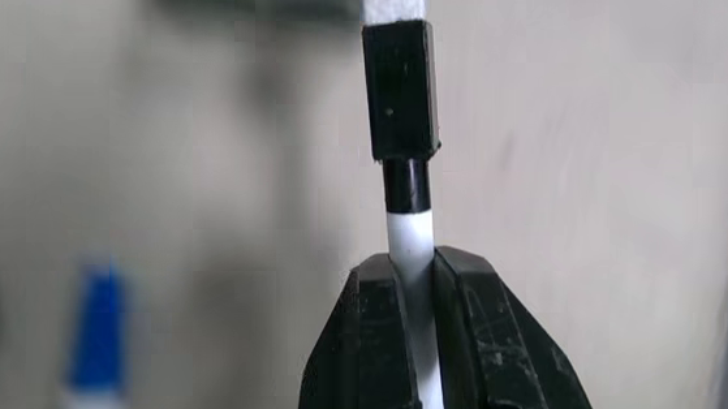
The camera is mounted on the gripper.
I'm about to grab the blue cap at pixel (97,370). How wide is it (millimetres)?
Best guess: 13 mm.
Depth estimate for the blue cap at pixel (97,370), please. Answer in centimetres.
It's about 14.6 cm away.
